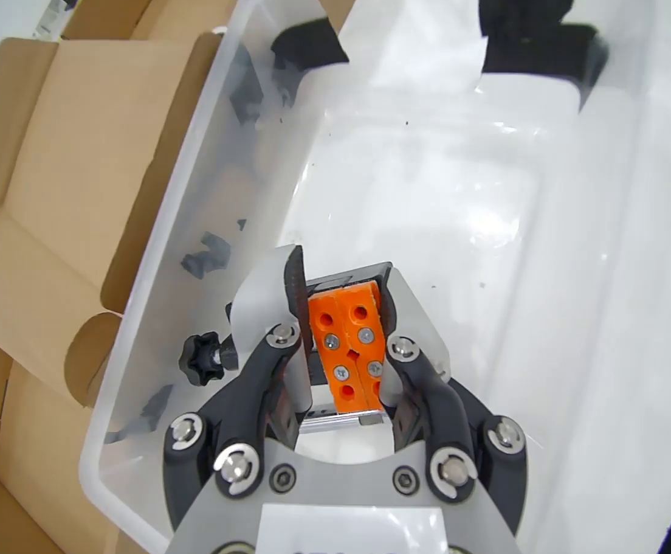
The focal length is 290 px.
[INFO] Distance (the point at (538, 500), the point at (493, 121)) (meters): 0.25
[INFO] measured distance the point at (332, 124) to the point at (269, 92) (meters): 0.06
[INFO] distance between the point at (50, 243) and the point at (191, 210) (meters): 0.21
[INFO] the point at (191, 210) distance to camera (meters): 0.16
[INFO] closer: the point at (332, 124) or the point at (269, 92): point at (269, 92)
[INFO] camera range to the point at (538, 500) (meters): 0.16
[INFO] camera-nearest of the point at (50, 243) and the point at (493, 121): point at (493, 121)
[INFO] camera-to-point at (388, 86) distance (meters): 0.23
